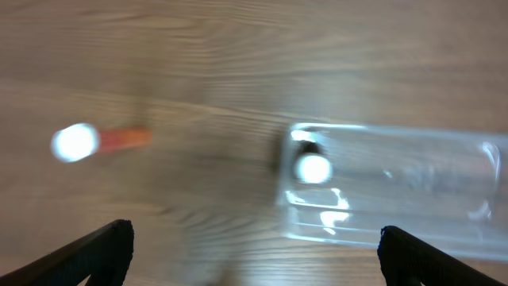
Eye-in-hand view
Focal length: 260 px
Which side of the image centre is crowded by the container @ (415,179), right or left?
Answer:
Right.
Is the container @ (415,179) most distant from the right or left edge of the photo?
Answer:
Left.
